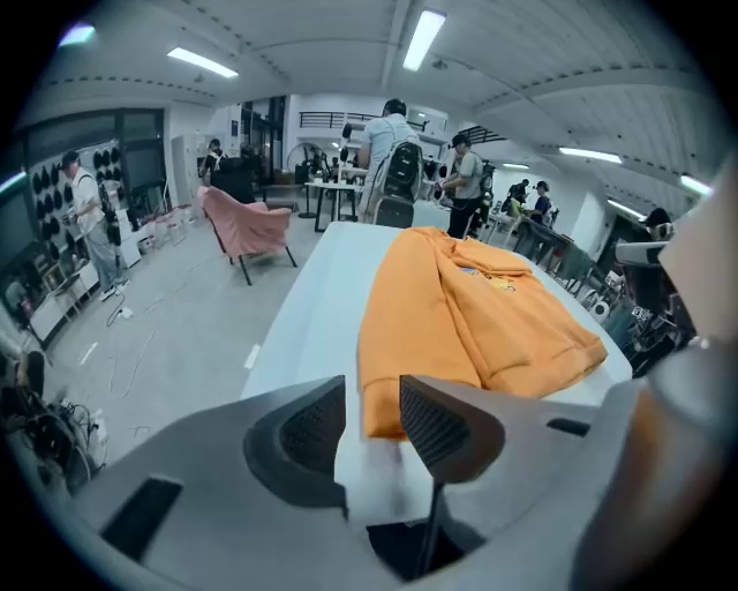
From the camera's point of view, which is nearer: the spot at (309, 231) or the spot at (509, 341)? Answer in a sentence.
The spot at (309, 231) and the spot at (509, 341) differ in depth, and the closer of them is the spot at (509, 341).
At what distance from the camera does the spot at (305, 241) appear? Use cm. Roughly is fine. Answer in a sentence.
The depth of the spot at (305, 241) is 225 cm.
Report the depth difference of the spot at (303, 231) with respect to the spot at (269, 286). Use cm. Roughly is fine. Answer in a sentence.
Relative to the camera, the spot at (303, 231) is deeper than the spot at (269, 286) by 113 cm.
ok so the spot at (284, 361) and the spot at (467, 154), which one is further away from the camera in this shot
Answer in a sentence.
When the spot at (284, 361) and the spot at (467, 154) are compared by camera distance, the farther is the spot at (467, 154).
